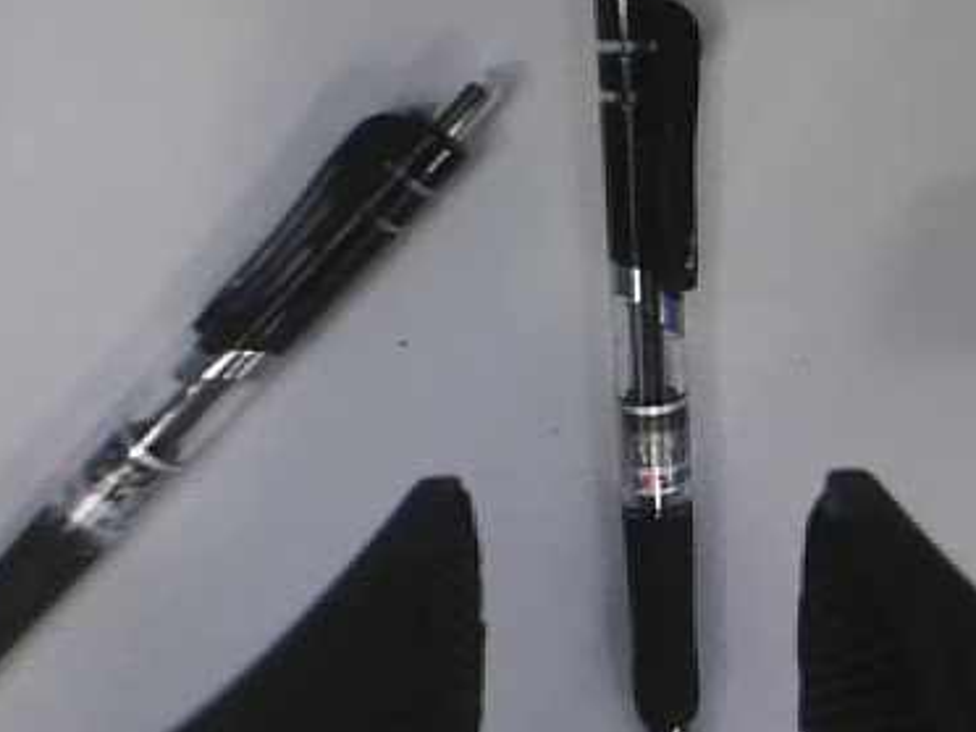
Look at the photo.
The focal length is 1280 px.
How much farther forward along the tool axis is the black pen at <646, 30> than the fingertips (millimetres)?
90 mm.
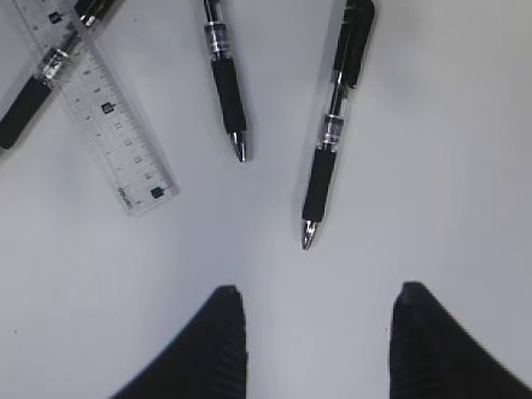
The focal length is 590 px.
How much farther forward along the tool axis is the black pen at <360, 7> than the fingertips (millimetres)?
217 mm.
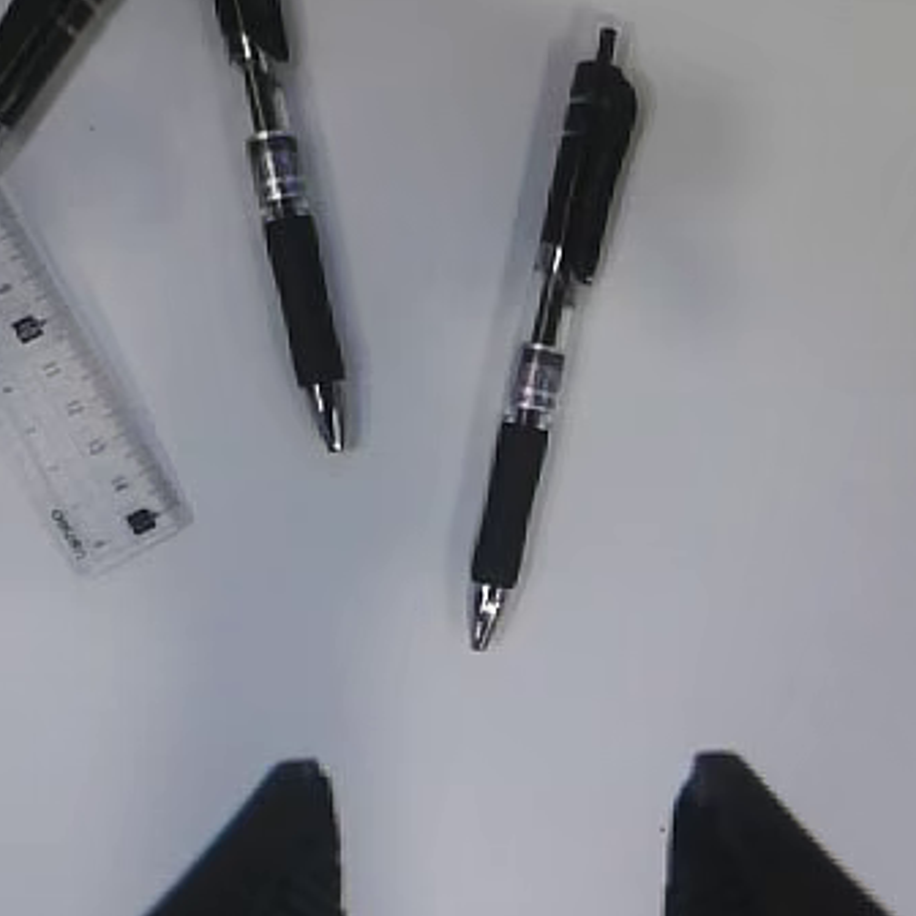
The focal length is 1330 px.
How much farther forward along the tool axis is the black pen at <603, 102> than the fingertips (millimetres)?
217 mm.
